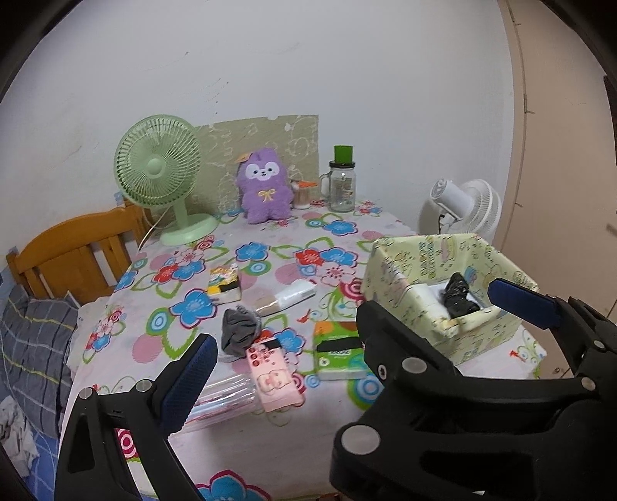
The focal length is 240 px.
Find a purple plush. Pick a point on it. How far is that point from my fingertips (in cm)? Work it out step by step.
Where the fingertips would meet: pixel (310, 331), depth ≈ 13.1 cm
Purple plush: pixel (264, 187), depth ≈ 57.8 cm
Ahead = object depth − fingertip depth = 57.8 − 13.1 = 44.7 cm
Right of the fingertips ≈ -11.9 cm
Down from the fingertips ≈ -24.5 cm
Distance = √(ahead² + right² + down²) = √(44.7² + (-11.9)² + (-24.5)²) = 52.3 cm
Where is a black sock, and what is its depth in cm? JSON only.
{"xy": [456, 295], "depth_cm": 26.7}
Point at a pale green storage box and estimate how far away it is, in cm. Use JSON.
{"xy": [490, 335], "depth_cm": 20.8}
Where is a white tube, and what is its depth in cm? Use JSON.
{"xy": [287, 296], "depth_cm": 33.4}
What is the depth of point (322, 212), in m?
0.648
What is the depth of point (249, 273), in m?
0.416
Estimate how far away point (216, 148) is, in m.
0.590
